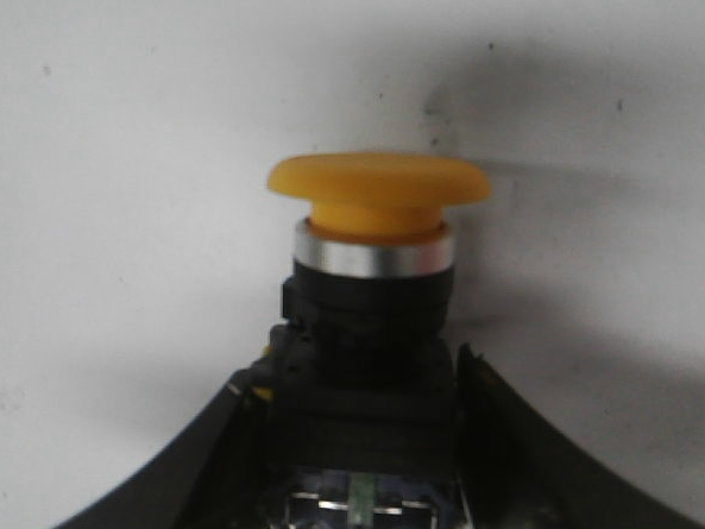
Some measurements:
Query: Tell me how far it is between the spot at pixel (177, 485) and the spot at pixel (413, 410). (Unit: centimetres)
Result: Around 3.6 centimetres
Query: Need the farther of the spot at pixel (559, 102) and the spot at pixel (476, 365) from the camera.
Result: The spot at pixel (559, 102)
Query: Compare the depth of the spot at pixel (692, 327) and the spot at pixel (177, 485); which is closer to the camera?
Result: The spot at pixel (177, 485)
